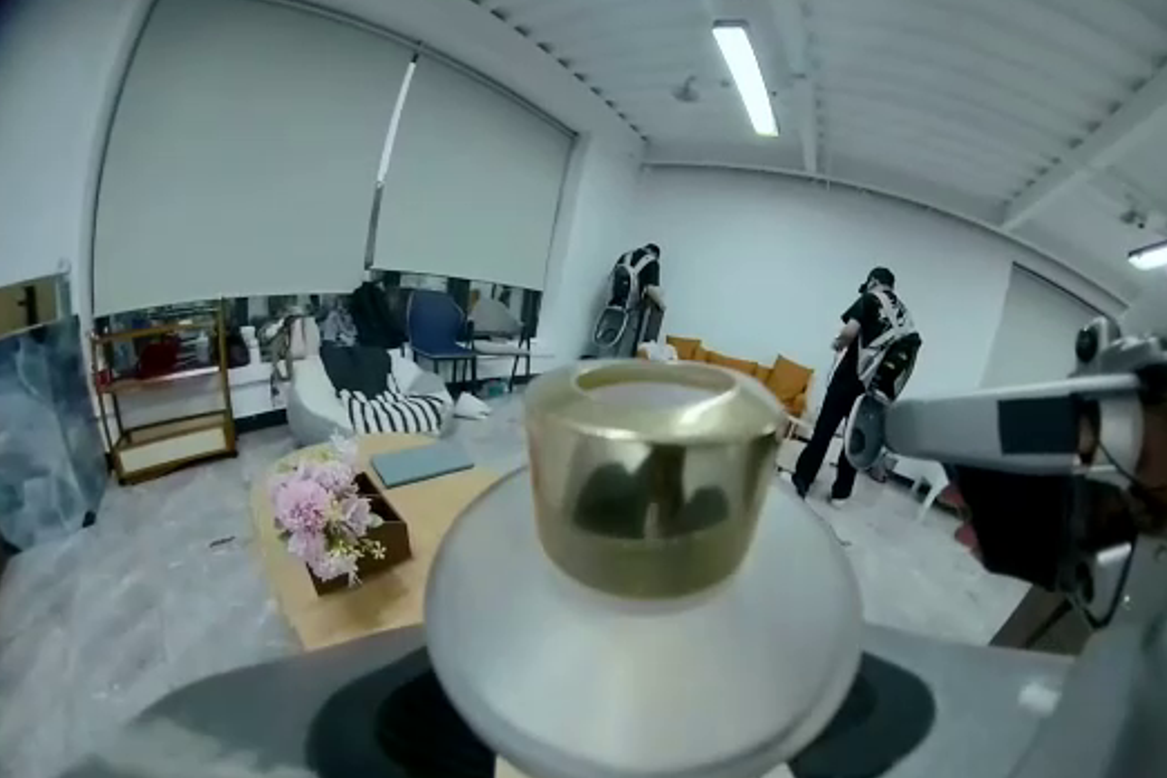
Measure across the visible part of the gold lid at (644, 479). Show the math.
Physical span: about 5.2 cm
Endpoints: (533, 479), (772, 479)
Span in the image = 772 - 533 = 239 px
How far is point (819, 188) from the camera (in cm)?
251.2
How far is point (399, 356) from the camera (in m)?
2.007
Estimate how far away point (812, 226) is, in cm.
264.1
